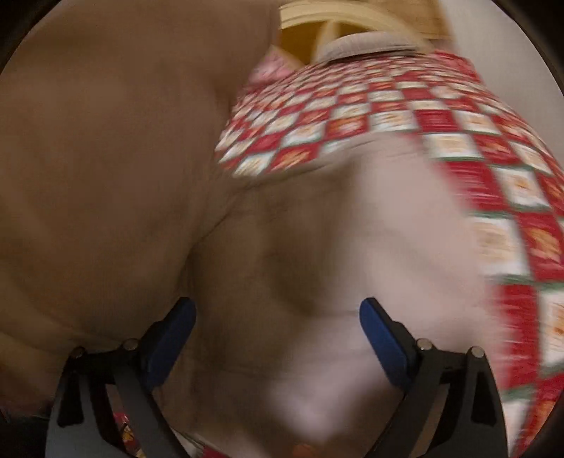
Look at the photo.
**Give me the range from the camera to the spot at pixel column 271, row 152. Use centimetres.**
42.5

**What depth does the camera see the spot at pixel column 275, row 131 at in centimetres?**
49.4

**Is a quilt in the frame? True or false?**
True.

